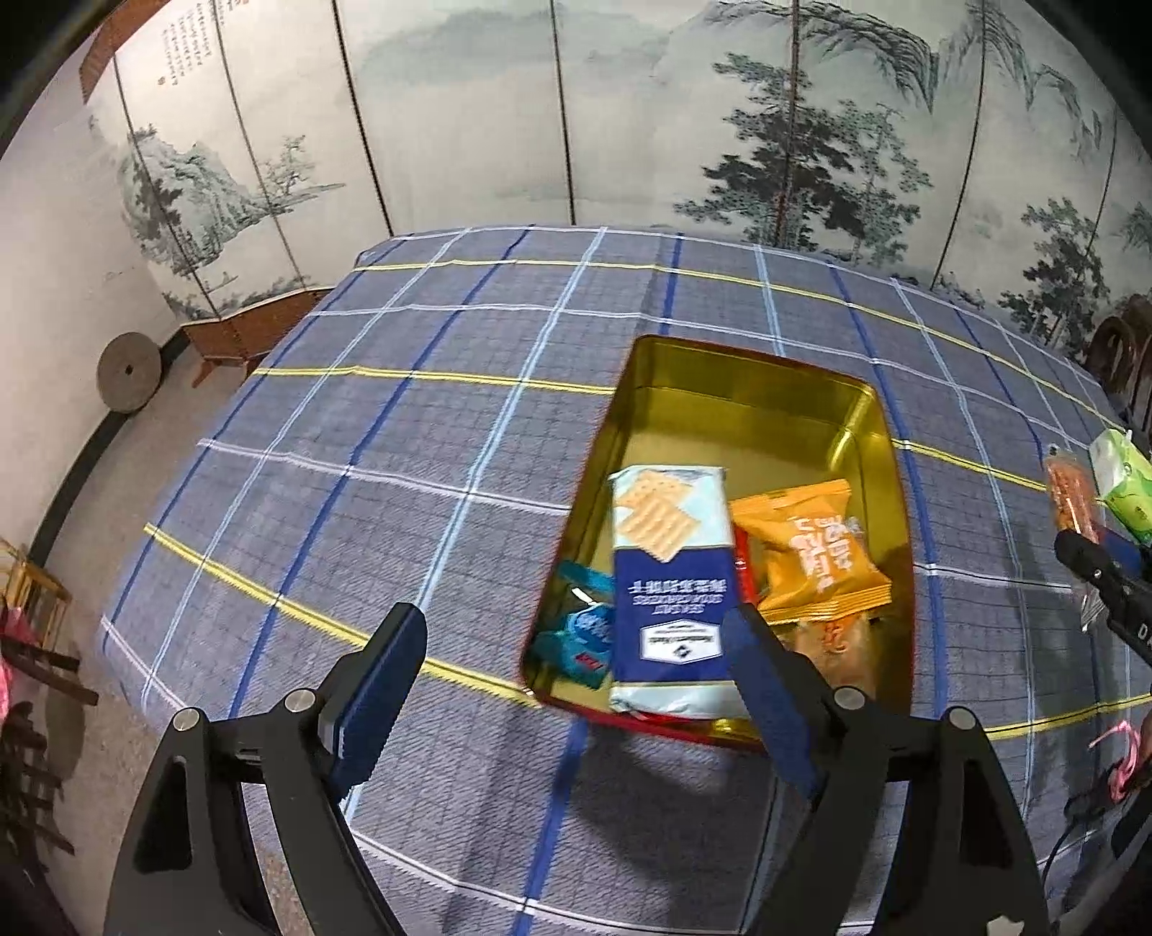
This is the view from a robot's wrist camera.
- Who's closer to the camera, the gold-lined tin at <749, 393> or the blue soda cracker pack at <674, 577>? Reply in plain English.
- Between the gold-lined tin at <749, 393> and the blue soda cracker pack at <674, 577>, the one closer to the camera is the blue soda cracker pack.
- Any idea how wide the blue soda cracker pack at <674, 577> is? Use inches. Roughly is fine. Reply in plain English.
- The true width of the blue soda cracker pack at <674, 577> is 2 in.
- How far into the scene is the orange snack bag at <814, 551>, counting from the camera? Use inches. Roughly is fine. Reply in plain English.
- The range from the camera to the orange snack bag at <814, 551> is 6 in.
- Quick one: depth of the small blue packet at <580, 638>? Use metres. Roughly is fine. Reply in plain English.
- The range from the camera to the small blue packet at <580, 638> is 0.19 m.
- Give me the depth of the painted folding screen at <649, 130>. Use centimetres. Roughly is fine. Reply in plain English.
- The camera sees the painted folding screen at <649, 130> at a depth of 71 cm.
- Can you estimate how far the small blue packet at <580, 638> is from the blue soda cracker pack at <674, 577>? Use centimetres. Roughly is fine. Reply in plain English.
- distance from the blue soda cracker pack at <674, 577> to the small blue packet at <580, 638> is roughly 5 cm
